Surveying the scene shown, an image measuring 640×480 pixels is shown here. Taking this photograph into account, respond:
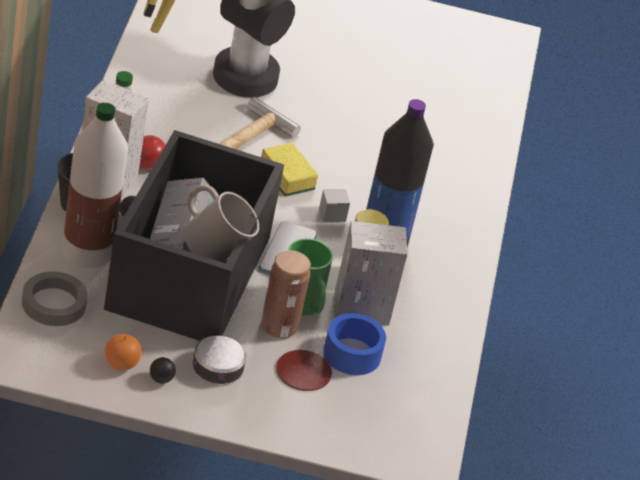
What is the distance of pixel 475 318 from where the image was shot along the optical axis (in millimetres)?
3810

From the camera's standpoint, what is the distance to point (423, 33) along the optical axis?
442.7 centimetres

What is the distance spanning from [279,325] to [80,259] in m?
0.361

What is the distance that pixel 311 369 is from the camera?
11.949ft

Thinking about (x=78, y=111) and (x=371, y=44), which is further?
(x=78, y=111)

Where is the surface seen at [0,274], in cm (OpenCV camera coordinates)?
(-69.5, 7.5, 480.5)

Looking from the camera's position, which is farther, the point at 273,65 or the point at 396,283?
the point at 273,65

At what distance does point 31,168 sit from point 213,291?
4.862 feet

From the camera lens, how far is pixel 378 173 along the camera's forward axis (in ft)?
12.460

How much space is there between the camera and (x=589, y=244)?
521.7 cm

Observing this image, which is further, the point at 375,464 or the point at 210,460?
the point at 210,460

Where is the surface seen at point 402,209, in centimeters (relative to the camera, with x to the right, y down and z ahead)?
(14.3, -5.3, 381.8)

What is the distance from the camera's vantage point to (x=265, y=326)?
368.2 cm

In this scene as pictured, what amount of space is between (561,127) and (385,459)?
2.181 m

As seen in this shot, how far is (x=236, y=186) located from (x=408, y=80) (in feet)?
2.039

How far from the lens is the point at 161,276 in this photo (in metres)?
3.591

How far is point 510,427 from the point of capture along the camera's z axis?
4.710 metres
